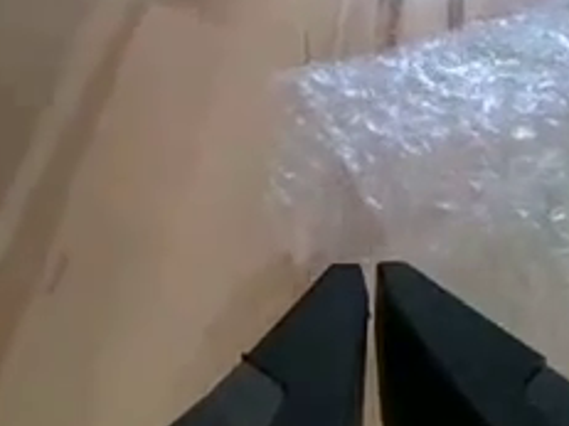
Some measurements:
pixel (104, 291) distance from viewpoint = 29.2 centimetres
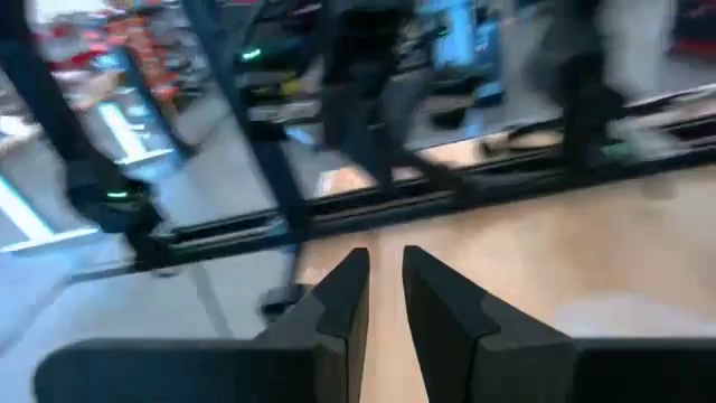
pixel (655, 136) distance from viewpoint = 41.8 centimetres
